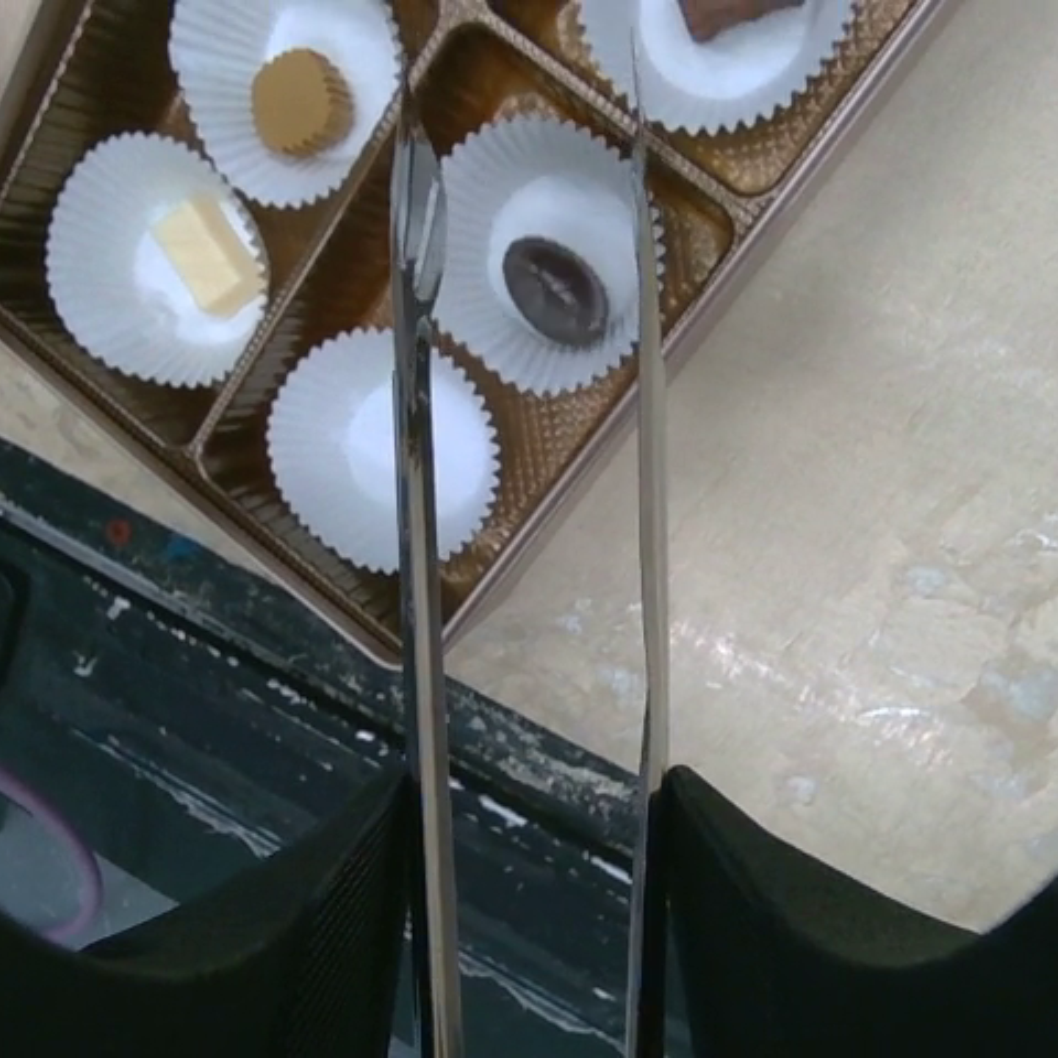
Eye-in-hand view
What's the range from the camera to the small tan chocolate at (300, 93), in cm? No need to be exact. 29 centimetres
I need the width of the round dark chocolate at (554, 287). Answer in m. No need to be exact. 0.02 metres
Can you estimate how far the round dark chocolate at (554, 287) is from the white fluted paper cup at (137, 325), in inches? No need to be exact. 6 inches
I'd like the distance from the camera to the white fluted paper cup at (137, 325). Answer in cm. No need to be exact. 32 centimetres
